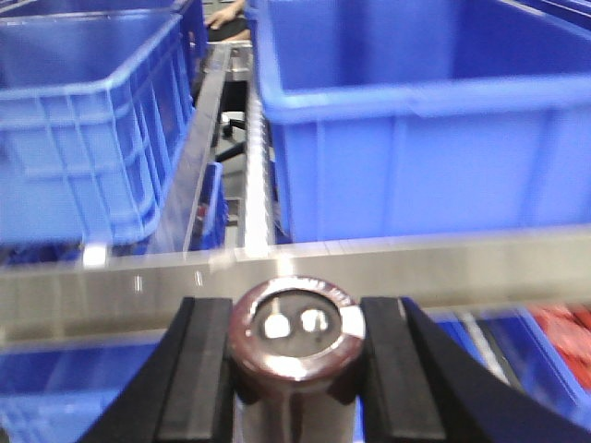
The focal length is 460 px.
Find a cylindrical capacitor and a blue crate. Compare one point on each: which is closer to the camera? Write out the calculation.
Cylindrical capacitor: pixel (296, 328), depth ≈ 9.9 cm
Blue crate: pixel (431, 115), depth ≈ 37.8 cm
Depths: 9.9 < 37.8
Answer: cylindrical capacitor
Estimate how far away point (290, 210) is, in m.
0.441
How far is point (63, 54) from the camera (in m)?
0.751
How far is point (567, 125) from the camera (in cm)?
40.0
